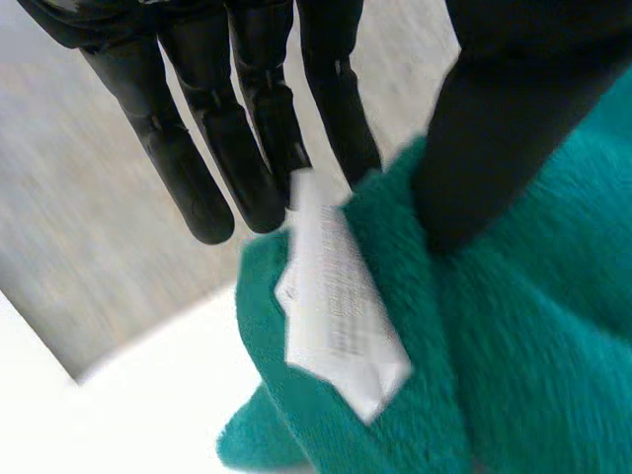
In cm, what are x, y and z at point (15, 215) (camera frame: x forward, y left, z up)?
(54.0, 42.4, 3.5)

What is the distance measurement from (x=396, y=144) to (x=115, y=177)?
0.445 metres

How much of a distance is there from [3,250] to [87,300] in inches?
5.10

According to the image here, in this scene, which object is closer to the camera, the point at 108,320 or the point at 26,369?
the point at 26,369

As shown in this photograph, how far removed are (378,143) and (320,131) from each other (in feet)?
0.335

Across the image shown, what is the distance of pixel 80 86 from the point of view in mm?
534

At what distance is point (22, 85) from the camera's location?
1.701ft

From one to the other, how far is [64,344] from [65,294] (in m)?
0.077

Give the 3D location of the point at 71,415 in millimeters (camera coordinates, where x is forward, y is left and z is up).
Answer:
(502, 321, -229)

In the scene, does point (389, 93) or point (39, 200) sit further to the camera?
point (389, 93)

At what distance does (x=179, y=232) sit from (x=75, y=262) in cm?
15.3

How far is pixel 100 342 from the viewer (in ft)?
1.944

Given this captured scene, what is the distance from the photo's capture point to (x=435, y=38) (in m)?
0.644

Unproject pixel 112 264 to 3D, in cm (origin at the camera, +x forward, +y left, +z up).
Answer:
(58.0, 30.8, -3.6)

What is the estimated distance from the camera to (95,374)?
0.567 m

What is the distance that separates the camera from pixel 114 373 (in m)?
0.556

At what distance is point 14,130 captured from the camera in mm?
524

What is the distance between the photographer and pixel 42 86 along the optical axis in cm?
52.4

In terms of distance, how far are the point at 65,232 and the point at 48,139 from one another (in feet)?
0.431

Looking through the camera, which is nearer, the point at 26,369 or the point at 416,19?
the point at 26,369

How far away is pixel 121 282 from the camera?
1.925ft
